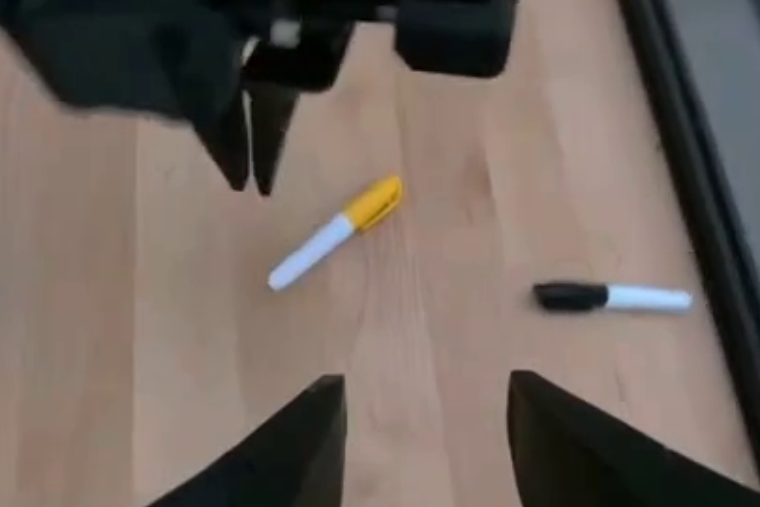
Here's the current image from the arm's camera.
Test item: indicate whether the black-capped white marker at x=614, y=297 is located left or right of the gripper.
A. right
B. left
A. right

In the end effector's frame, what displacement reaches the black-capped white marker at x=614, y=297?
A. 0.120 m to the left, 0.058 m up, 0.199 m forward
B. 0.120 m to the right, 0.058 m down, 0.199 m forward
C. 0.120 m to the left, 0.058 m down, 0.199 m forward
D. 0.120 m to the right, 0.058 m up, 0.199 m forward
B. 0.120 m to the right, 0.058 m down, 0.199 m forward

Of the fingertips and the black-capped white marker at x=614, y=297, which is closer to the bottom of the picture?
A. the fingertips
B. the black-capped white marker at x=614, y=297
A. the fingertips

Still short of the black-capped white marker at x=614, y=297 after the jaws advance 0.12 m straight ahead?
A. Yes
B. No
A. Yes

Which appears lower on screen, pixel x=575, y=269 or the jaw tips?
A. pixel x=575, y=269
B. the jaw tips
B. the jaw tips

